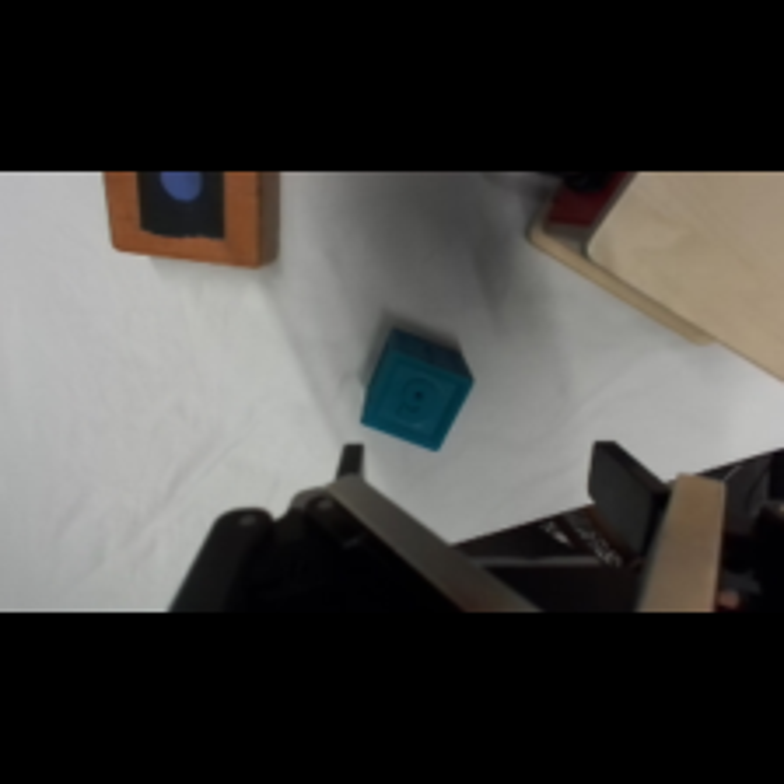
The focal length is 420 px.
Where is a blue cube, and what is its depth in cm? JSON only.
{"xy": [418, 390], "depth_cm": 26.6}
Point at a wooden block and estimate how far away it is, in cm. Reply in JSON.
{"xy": [246, 236], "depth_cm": 24.3}
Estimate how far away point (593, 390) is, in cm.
31.5
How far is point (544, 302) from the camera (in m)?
0.291
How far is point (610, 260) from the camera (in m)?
0.172
